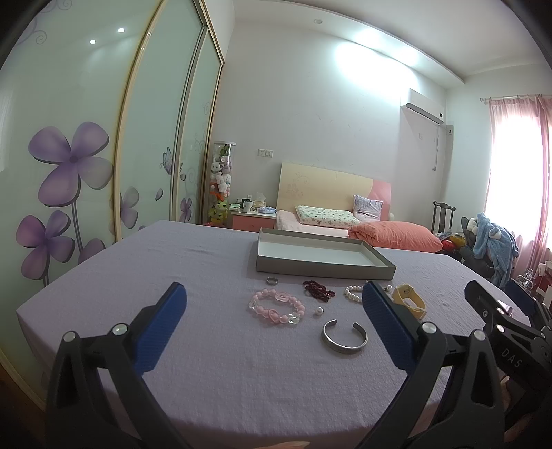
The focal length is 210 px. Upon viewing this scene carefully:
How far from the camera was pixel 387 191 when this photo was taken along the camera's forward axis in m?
2.508

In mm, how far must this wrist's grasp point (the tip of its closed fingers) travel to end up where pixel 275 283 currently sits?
262

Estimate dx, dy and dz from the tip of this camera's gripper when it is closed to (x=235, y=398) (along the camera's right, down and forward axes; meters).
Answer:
(-0.038, 0.131, 0.020)

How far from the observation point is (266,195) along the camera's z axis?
249.6 cm

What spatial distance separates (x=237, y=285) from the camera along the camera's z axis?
35.9 centimetres

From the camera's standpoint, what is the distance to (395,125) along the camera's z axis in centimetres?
236.4

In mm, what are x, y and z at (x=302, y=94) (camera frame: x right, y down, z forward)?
(337, -1602, 2223)

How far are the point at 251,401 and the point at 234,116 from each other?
259.0cm

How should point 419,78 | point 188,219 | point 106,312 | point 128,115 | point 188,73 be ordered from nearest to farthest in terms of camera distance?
1. point 106,312
2. point 128,115
3. point 188,73
4. point 188,219
5. point 419,78

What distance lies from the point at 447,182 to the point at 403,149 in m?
1.009

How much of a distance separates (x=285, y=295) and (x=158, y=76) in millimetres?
1360

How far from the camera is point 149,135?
1.042 m

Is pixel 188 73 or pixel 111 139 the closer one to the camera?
pixel 111 139

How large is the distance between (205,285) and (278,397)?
23.2 cm

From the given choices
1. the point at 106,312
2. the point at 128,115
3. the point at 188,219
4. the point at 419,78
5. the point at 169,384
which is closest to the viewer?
the point at 169,384

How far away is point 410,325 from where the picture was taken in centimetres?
6.6

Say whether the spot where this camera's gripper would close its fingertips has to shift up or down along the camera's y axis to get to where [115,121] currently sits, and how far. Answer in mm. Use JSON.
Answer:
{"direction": "up", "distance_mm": 482}

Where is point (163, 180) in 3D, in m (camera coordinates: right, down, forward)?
(-0.812, -0.330, 1.368)

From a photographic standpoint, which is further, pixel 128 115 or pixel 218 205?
pixel 218 205

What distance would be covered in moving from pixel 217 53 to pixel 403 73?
265.5cm

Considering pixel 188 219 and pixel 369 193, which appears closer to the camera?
pixel 188 219

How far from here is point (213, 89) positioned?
200.1 cm

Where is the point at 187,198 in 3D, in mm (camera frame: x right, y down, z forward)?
(-832, -259, 1880)

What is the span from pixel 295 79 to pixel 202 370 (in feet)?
9.213

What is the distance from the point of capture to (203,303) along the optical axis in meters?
0.293

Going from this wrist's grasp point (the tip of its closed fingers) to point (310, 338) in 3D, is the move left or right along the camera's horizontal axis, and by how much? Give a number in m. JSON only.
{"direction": "right", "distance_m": 0.048}

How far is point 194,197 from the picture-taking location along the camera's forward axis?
212.5 cm
